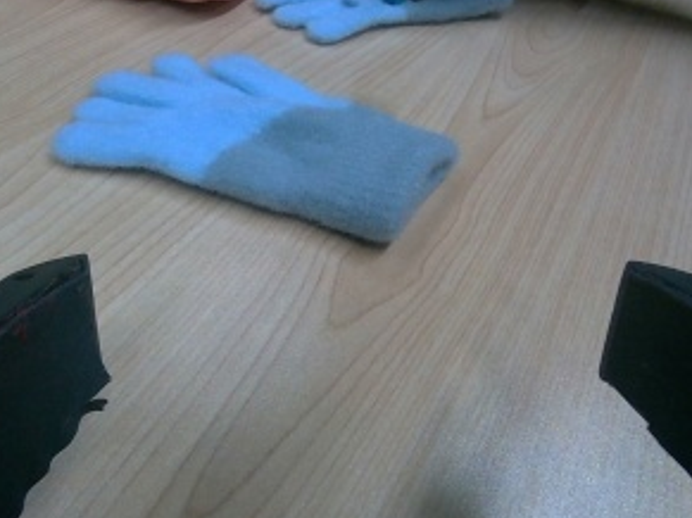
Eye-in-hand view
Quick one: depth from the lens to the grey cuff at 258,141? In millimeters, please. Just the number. 172
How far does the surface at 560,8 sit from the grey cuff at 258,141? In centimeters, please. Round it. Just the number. 24
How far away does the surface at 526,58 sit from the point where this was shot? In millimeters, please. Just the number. 268
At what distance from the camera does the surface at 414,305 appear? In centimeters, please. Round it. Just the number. 15
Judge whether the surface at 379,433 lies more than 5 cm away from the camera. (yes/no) Yes
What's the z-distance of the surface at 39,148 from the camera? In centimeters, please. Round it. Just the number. 17
